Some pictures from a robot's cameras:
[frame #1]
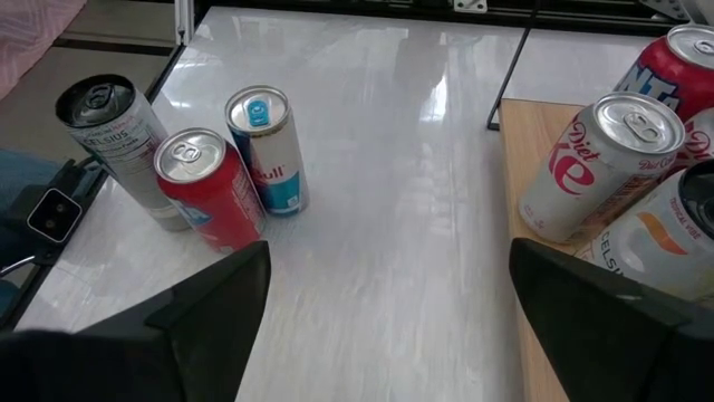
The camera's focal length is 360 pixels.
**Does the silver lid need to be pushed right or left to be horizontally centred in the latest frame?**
right

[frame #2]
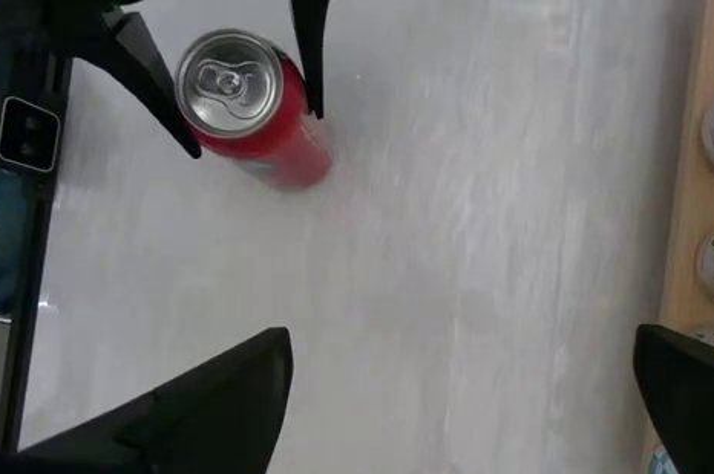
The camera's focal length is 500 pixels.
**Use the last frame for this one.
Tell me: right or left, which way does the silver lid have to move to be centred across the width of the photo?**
right

